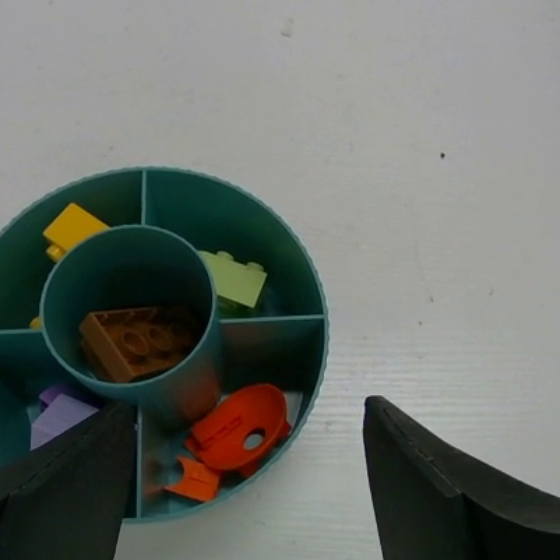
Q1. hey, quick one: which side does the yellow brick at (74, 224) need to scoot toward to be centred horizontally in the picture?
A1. right

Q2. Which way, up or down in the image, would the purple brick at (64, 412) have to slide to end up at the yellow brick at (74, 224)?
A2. up

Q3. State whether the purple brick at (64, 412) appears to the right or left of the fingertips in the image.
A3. left

